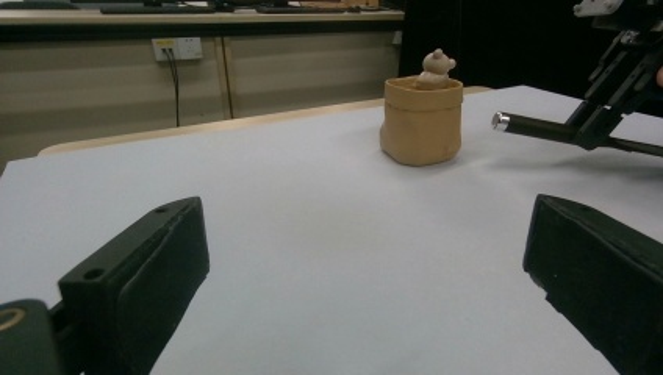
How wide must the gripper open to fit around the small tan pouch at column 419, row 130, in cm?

It measures about 7.4 cm.

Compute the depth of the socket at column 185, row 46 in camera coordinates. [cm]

128.4 cm, roughly.

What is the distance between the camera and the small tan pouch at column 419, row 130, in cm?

The depth is 32.5 cm.

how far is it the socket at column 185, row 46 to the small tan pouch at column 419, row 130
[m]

About 1.253 m, straight-line.

